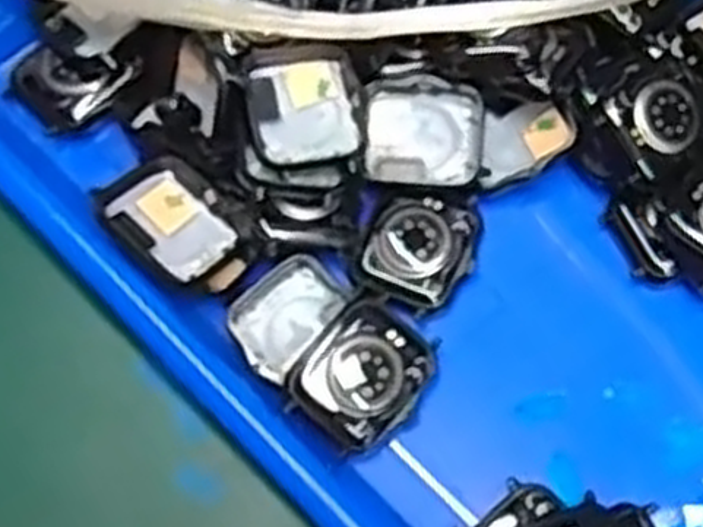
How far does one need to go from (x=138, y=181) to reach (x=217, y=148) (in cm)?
2.8

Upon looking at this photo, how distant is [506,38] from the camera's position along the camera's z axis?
0.388 metres

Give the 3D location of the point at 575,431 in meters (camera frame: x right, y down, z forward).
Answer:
(0.072, 0.055, 0.375)

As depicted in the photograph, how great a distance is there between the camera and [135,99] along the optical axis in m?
0.418

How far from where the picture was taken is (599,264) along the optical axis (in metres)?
0.392

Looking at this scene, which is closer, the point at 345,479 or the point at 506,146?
the point at 345,479

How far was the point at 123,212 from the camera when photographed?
1.279 feet

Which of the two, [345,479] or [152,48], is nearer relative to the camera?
[345,479]

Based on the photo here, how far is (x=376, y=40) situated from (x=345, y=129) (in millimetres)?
31

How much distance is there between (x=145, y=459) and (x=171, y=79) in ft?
0.419

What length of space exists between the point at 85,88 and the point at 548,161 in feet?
0.541

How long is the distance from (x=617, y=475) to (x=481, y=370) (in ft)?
0.184

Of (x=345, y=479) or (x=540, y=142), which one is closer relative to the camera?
(x=345, y=479)

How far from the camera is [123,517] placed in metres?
0.384

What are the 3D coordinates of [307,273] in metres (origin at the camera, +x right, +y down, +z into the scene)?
(-0.014, 0.003, 0.394)

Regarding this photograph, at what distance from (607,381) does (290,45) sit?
153 mm

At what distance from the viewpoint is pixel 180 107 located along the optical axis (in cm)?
41.9

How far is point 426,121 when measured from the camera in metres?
0.406

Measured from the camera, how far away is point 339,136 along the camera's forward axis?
15.38 inches

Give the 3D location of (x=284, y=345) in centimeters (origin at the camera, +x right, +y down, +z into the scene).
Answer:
(-2.1, 2.7, 39.1)

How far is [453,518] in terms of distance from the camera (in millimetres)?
365
